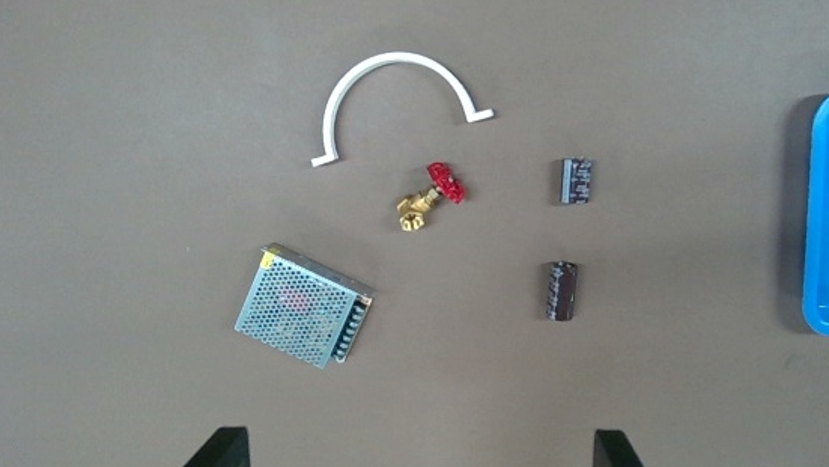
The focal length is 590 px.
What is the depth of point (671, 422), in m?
0.691
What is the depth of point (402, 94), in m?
0.629
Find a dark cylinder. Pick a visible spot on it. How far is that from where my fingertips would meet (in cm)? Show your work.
Where the fingertips would meet: at (421, 462), depth ≈ 16.4 cm
Dark cylinder: at (561, 291), depth ≈ 63.5 cm
Forward = object depth - fingertip depth = 63.5 - 16.4 = 47.1 cm
Right of the fingertips ≈ 12.4 cm
Down from the fingertips ≈ -0.8 cm
Total distance = √(forward² + right² + down²) = √(47.1² + 12.4² + (-0.8)²) = 48.7 cm
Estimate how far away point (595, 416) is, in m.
0.692
